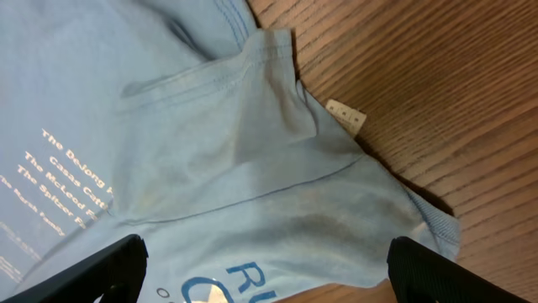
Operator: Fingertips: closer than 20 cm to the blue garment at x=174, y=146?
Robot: yep
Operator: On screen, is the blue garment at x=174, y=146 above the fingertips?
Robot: yep
